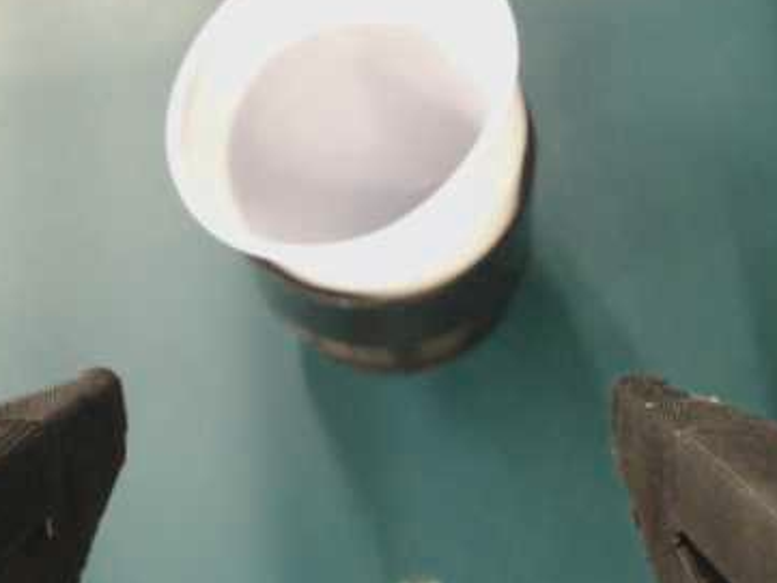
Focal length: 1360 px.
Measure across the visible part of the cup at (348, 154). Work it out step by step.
Physical span ~ 7.3 cm
Opposite edges: (175, 179), (529, 128)
Span in pixels = sqrt((529 - 175)**2 + (179 - 128)**2) = 358 px
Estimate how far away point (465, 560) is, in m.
0.333
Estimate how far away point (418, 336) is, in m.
0.319
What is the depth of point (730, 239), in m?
0.352
